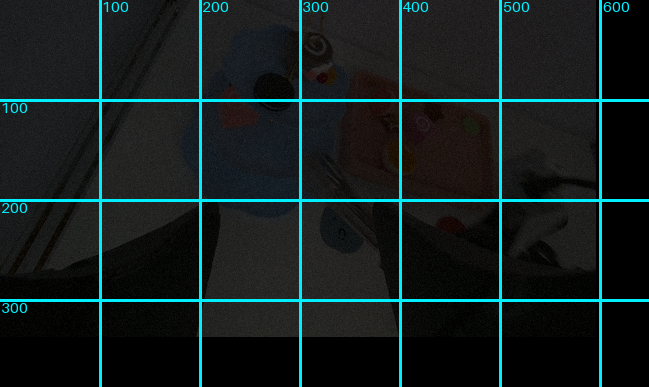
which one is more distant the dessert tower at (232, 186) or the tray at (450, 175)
the tray
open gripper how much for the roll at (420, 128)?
2.2 inches
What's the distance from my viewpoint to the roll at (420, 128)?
23.8 inches
